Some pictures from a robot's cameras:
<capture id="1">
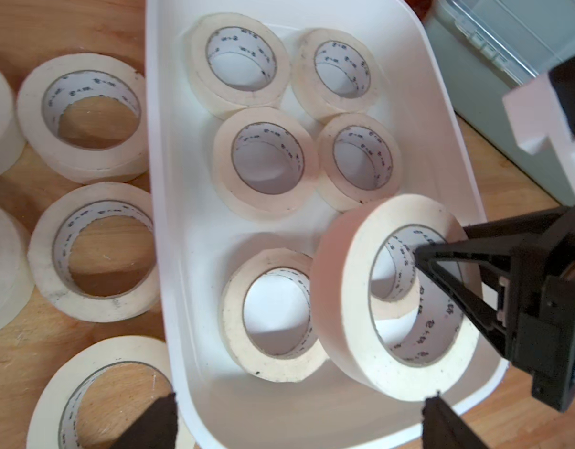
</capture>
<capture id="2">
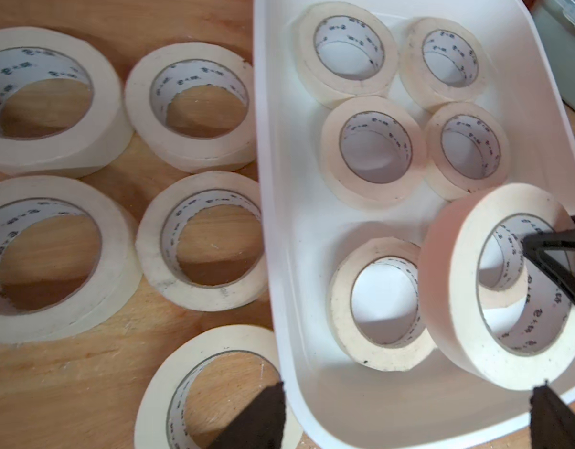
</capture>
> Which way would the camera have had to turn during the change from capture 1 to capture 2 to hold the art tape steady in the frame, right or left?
right
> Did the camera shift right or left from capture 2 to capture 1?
right
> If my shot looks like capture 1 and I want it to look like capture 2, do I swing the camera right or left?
left
